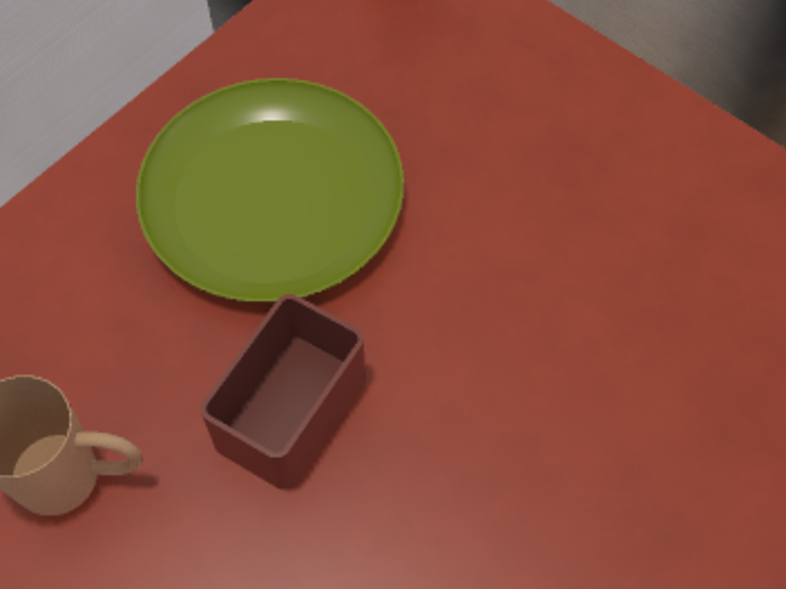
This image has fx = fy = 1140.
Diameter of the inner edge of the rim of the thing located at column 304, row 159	21.5 cm
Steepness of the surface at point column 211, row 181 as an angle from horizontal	0 degrees
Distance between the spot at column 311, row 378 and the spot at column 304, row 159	20.5 cm
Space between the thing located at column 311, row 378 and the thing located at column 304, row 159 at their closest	1.9 cm
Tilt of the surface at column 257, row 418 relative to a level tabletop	0 degrees
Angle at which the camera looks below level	61 degrees
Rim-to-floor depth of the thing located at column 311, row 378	6.3 cm
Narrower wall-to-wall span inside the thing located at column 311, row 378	6.5 cm
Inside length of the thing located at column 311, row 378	10.7 cm
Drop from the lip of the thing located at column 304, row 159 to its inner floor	2.1 cm
